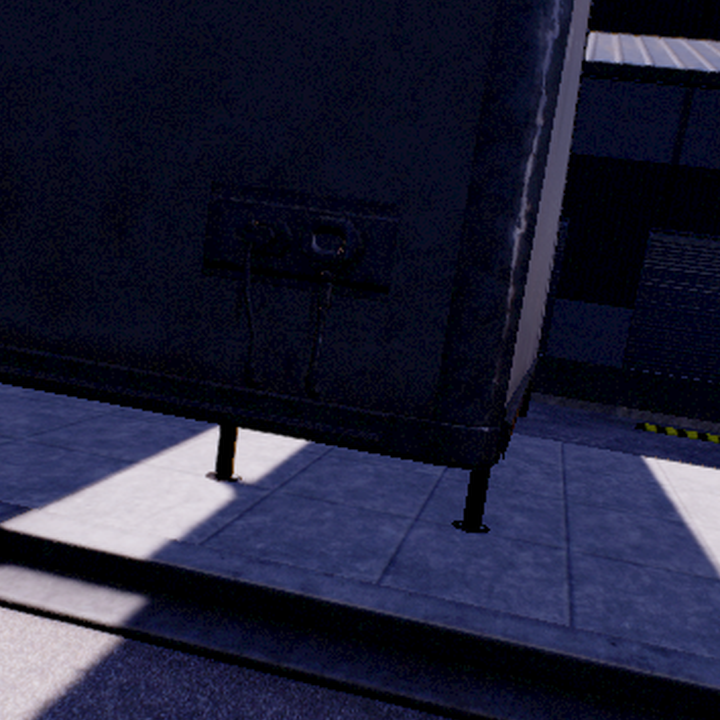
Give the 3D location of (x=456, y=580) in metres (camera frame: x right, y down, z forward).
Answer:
(0.67, 1.51, 4.26)

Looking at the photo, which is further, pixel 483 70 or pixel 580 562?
pixel 580 562

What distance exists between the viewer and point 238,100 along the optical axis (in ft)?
6.15

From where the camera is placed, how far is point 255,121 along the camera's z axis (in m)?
1.86

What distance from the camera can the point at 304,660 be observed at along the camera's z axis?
3570 mm

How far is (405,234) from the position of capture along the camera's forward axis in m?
1.75

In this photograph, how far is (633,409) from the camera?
17417 millimetres

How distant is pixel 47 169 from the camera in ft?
6.70

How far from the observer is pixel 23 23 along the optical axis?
205cm

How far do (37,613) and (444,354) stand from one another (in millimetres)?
3403

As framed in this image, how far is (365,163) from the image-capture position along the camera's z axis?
1779 mm

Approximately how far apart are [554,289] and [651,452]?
614 centimetres

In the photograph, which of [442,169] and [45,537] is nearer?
[442,169]

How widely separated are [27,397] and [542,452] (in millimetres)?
6034

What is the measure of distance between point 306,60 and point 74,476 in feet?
15.1

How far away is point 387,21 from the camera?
176 centimetres

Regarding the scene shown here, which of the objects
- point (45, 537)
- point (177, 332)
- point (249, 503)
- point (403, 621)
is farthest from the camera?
point (249, 503)

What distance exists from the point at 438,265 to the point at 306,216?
38cm

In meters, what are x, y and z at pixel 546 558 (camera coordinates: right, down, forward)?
(1.44, 1.53, 4.75)

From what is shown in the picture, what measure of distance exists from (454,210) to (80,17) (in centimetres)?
119

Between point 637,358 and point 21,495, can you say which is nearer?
point 21,495

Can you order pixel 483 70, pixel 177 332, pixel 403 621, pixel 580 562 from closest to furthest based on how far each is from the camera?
pixel 483 70 → pixel 177 332 → pixel 403 621 → pixel 580 562

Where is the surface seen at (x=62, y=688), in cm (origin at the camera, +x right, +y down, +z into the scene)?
(-148, 167, 331)
